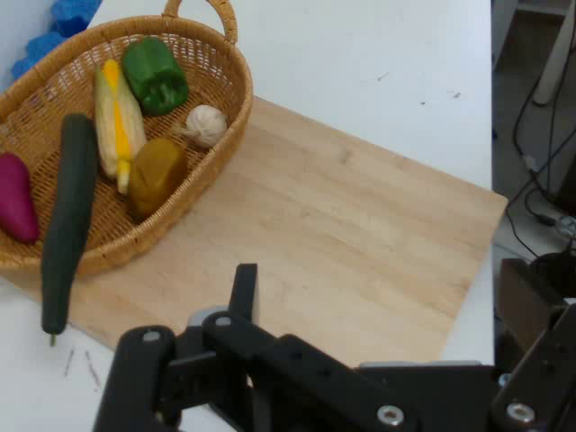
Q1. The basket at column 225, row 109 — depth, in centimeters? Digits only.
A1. 68.7

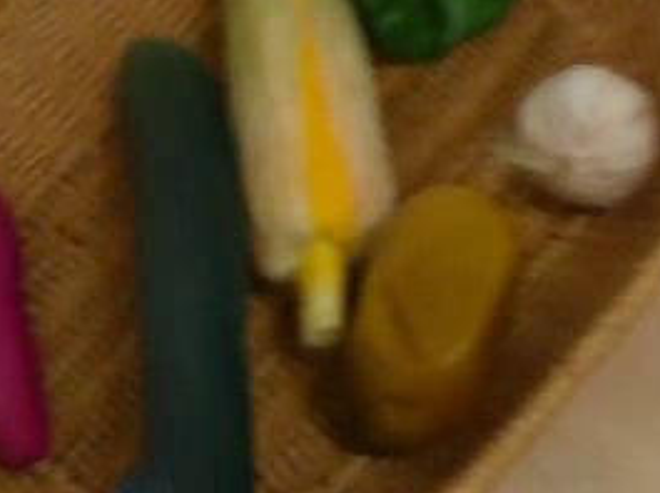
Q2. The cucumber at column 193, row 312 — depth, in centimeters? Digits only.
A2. 46.6

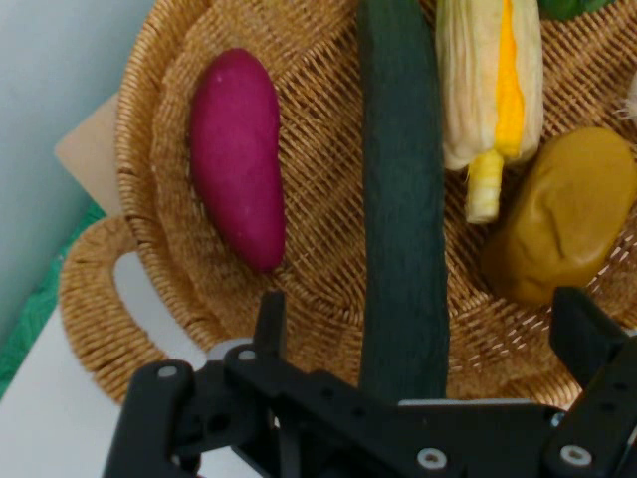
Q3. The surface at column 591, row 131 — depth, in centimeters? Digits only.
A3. 27.9

